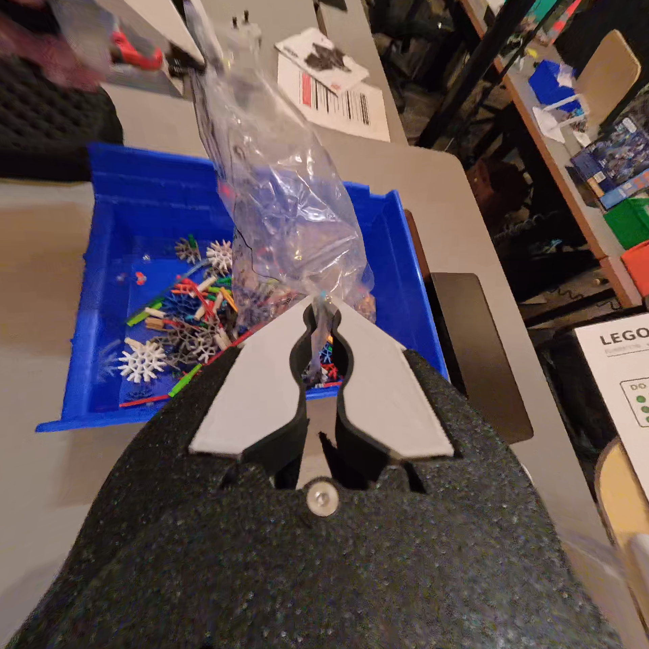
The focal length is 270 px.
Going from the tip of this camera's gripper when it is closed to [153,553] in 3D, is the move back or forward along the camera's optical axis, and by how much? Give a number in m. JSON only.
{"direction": "back", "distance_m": 0.108}

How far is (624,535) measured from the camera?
17.2 centimetres

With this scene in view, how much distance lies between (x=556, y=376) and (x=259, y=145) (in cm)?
146.2

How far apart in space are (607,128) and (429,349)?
1815 millimetres

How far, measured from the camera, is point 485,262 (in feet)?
1.559

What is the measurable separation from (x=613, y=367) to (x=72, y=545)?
1.367 ft

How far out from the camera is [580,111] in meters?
1.545

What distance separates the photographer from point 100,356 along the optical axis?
218 mm

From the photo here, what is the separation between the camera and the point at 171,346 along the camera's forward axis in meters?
0.267

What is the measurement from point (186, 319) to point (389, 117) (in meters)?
0.782

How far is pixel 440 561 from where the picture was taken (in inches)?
1.72

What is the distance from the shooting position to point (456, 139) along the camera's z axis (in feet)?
6.120

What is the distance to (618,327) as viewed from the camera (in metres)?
0.193

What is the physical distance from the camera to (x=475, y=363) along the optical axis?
389 millimetres

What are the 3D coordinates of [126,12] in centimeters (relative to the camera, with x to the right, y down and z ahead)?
(-8.4, -13.2, 11.5)

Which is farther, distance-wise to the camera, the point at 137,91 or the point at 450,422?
the point at 137,91

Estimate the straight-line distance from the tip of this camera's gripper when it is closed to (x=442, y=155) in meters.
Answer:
0.568

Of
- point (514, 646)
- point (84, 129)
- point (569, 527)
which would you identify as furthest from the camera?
point (569, 527)

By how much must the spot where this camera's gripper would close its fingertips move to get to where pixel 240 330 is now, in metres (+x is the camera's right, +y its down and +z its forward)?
(-0.081, 0.021, 0.111)

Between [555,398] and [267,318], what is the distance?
1443 mm

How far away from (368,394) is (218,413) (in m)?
0.041

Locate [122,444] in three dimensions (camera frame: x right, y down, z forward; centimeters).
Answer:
(-17.6, 10.5, 23.7)

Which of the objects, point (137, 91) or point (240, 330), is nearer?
point (240, 330)

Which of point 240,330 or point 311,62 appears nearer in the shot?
point 240,330

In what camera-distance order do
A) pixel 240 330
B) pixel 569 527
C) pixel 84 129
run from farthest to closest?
1. pixel 569 527
2. pixel 84 129
3. pixel 240 330

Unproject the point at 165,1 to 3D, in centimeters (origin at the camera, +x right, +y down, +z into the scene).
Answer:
(-6.9, -14.0, 11.8)

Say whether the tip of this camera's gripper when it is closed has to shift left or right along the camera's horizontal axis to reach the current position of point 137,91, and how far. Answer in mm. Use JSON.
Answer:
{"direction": "left", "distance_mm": 256}
